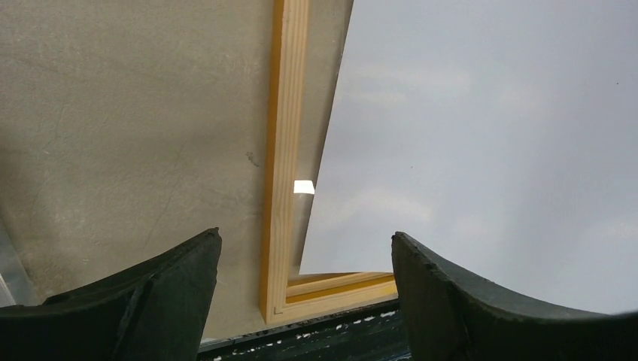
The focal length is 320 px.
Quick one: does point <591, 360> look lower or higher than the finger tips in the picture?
Point <591, 360> is lower in the picture.
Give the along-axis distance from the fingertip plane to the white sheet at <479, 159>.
The approach-axis offset between the TCP and the white sheet at <479, 159> is 14.2 cm.
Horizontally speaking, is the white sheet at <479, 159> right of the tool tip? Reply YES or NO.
YES.
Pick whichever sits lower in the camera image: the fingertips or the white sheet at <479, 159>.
In the camera image, the fingertips appear lower than the white sheet at <479, 159>.
